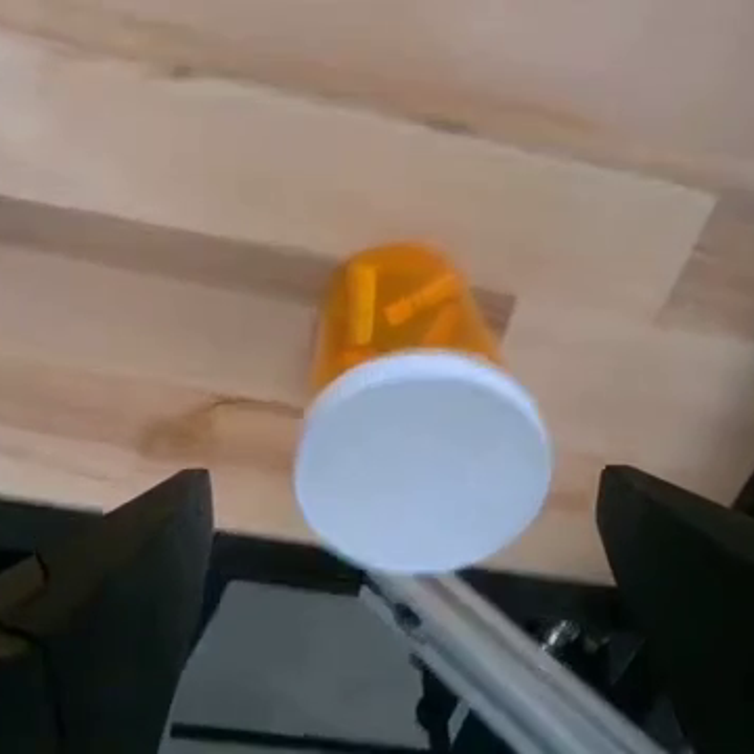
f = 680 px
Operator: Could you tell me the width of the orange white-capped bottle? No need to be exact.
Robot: 4 cm
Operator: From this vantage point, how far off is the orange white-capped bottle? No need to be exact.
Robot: 12 cm
